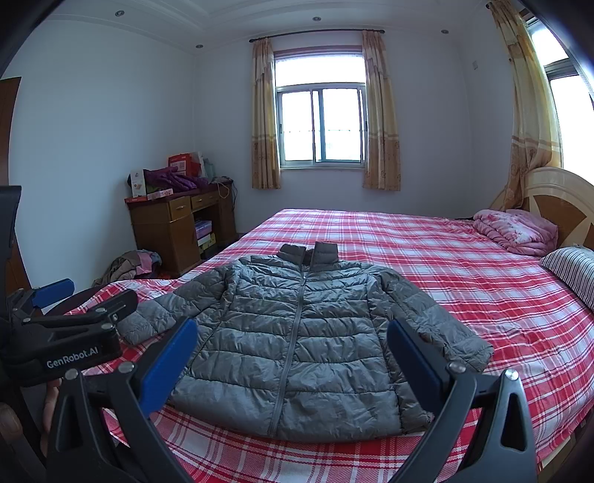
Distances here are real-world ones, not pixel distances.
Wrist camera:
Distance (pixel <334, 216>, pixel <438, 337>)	118 cm
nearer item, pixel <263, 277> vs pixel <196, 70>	pixel <263, 277>
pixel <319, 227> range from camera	124 cm
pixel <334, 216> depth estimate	148 cm
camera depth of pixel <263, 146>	229 cm
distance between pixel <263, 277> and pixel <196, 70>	320 cm
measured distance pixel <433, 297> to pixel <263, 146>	228 cm
